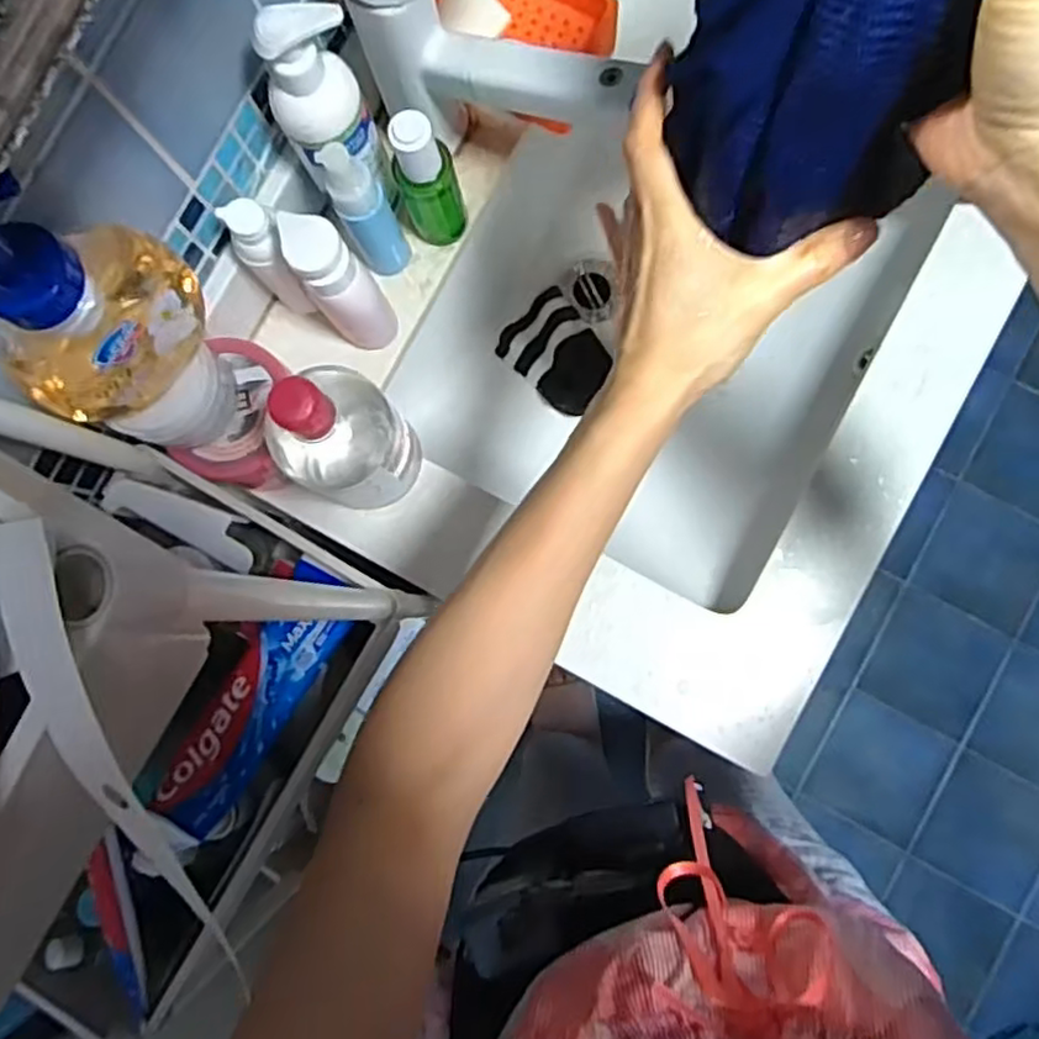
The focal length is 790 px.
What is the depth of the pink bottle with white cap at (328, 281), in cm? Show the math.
Edge pixels: (277, 211), (386, 347)
Physical span ≈ 11.2 cm
Span in the image = √((386 − 277)² + (347 − 211)²) = 174 px
Depth = focal length × physical span / span in the image = 790 × 11.2 / 174 = 50.9 cm
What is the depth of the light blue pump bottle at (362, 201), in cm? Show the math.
Edge pixels: (334, 142), (393, 275)
Physical span ≈ 9.4 cm
Span in the image = √((393 − 334)² + (275 − 142)²) = 145 px
Depth = focal length × physical span / span in the image = 790 × 9.4 / 145 = 51.2 cm
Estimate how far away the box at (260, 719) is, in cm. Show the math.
Edge pixels: (344, 620), (196, 846)
Physical span ≈ 15.9 cm
Span in the image = √((344 − 196)² + (846 − 620)²) = 270 px
Depth = focal length × physical span / span in the image = 790 × 15.9 / 270 = 46.5 cm
